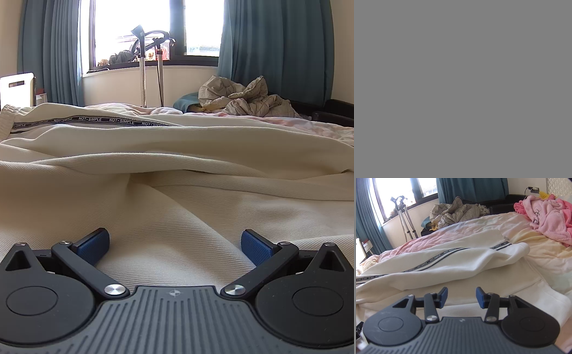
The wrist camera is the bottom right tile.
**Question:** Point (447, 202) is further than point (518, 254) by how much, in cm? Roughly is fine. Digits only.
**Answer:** 109

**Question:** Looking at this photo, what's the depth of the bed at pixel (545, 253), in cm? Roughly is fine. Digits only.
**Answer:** 26

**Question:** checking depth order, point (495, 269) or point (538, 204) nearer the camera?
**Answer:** point (495, 269)

